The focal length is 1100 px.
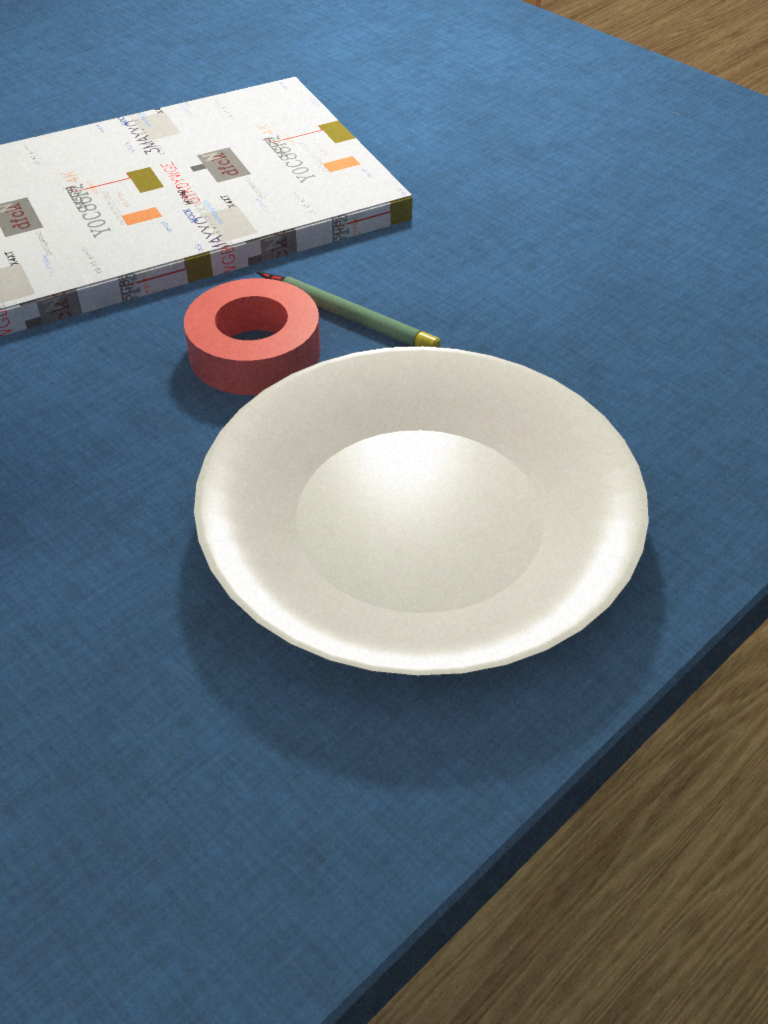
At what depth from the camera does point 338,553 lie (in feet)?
1.344

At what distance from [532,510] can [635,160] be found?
0.281m

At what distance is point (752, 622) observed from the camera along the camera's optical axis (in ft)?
1.354

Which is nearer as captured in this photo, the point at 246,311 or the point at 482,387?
the point at 482,387

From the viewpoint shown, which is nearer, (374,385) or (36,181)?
(374,385)

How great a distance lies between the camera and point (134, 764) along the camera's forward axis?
1.162 feet

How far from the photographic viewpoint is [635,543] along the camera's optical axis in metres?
0.393

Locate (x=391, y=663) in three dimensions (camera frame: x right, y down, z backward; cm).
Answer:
(0.2, 4.9, -35.9)

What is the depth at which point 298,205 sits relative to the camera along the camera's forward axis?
1.821 ft

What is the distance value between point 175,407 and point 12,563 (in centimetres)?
10.0

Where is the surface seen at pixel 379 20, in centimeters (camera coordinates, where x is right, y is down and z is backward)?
(-0.3, -32.8, -73.6)

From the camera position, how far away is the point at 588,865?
1.110 m

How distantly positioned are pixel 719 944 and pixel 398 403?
2.674 ft

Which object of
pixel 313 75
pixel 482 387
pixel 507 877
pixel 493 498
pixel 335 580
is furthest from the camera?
pixel 313 75

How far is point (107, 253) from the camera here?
0.527 meters

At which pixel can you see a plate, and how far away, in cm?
(421,510), 42.5 cm

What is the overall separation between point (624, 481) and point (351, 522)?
0.342 ft

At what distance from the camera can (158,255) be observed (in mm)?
525
